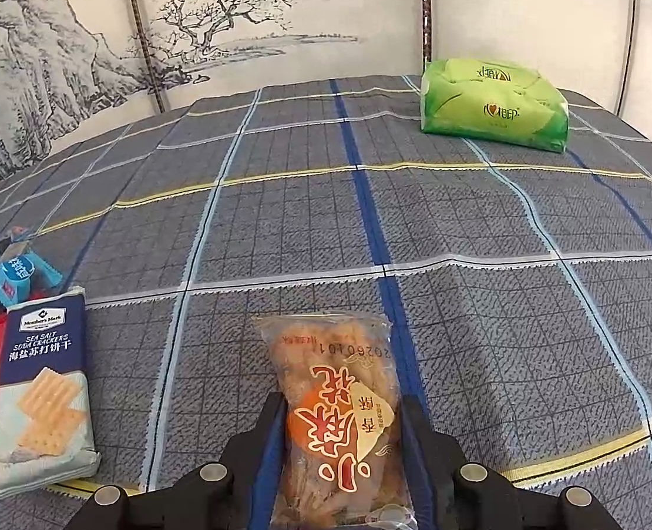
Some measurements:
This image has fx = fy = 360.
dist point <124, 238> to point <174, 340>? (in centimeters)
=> Around 11.6 cm, point to point.
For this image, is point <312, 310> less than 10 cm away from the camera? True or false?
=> false
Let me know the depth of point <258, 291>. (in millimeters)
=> Approximately 177 mm.
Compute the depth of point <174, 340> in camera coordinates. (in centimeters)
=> The camera is 16.0 cm from point <174, 340>.
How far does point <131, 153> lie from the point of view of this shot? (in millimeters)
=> 368 mm from the camera.
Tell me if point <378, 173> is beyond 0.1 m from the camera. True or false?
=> true
